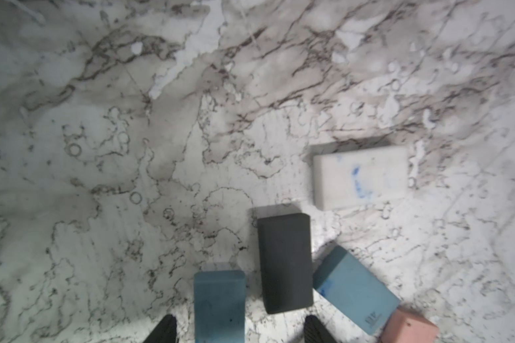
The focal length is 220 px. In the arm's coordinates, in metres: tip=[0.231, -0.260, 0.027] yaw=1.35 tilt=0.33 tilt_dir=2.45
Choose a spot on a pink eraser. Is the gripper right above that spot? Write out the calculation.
Pink eraser: pixel (408, 334)
Where the gripper would land: (233, 312)
Error right in the image ≈ 0.098 m
Error up in the image ≈ -0.024 m
Image right, in the arm's axes = (cos(yaw), sin(yaw)) = (cos(1.35), sin(1.35)) = (0.219, 0.976)
Image up, in the arm's axes = (-sin(yaw), cos(yaw)) = (-0.976, 0.219)
Move = error right · image right + error up · image up = 0.098 · (0.219, 0.976) + (-0.024) · (-0.976, 0.219) = (0.045, 0.090) m
Target = tip + move = (0.231, -0.260) + (0.045, 0.090) = (0.276, -0.170) m
Distance to move = √(0.045² + 0.090²) = 0.101 m
Lined up (within 0.02 m)? 0.101 ≥ 0.02, so no
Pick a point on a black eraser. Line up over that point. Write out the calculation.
Black eraser: pixel (294, 252)
Where the gripper would land: (233, 312)
Error right in the image ≈ 0.028 m
Error up in the image ≈ 0.026 m
Image right, in the arm's axes = (cos(yaw), sin(yaw)) = (cos(1.35), sin(1.35)) = (0.219, 0.976)
Image up, in the arm's axes = (-sin(yaw), cos(yaw)) = (-0.976, 0.219)
Move = error right · image right + error up · image up = 0.028 · (0.219, 0.976) + 0.026 · (-0.976, 0.219) = (-0.019, 0.033) m
Target = tip + move = (0.231, -0.260) + (-0.019, 0.033) = (0.212, -0.227) m
Distance to move = √((-0.019)² + 0.033²) = 0.038 m
Lined up before the move (within 0.02 m)? 0.038 ≥ 0.02, so no
